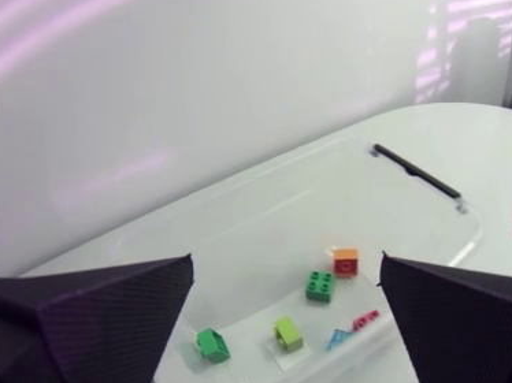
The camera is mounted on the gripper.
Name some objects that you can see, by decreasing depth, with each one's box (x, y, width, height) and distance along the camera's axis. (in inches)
- orange toy brick: [333, 249, 26, 29]; 15.1 in
- lime green toy brick: [305, 271, 29, 31]; 14.4 in
- lime green toy brick: [274, 316, 29, 36]; 12.1 in
- lime green toy brick: [196, 328, 34, 36]; 11.9 in

